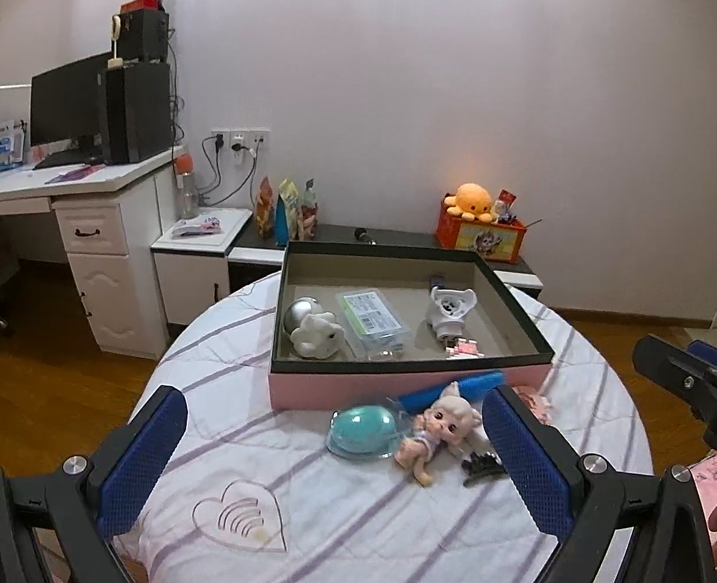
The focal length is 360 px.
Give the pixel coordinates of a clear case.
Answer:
[372,313]

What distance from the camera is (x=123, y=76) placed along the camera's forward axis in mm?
835

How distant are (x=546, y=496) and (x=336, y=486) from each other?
21.5 cm

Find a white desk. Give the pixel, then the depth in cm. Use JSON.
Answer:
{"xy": [50, 193], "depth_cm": 82.1}

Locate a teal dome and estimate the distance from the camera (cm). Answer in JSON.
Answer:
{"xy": [361, 425], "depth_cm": 27.4}

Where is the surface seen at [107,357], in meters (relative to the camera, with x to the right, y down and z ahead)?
(-1.022, 0.278, 1.185)

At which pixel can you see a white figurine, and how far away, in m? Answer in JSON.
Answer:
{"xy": [318, 334], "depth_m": 0.341}

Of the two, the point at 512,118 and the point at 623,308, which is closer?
the point at 512,118

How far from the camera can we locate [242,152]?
1.317 m

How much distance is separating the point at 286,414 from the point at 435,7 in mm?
1447

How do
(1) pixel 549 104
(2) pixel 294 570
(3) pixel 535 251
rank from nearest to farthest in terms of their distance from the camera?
(2) pixel 294 570, (1) pixel 549 104, (3) pixel 535 251

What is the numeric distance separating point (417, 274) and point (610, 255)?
1.688 metres

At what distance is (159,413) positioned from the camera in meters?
0.084

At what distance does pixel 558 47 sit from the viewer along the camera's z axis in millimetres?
1076

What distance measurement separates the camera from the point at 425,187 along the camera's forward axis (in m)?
1.425

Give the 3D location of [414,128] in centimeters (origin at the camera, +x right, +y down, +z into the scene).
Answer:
(22.9, -64.0, 129.7)

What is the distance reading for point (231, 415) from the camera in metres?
0.290

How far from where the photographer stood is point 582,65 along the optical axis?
1104 millimetres

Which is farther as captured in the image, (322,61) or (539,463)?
(322,61)

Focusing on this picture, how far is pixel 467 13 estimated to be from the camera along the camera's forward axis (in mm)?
1034

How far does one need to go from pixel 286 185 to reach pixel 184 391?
3.480 feet
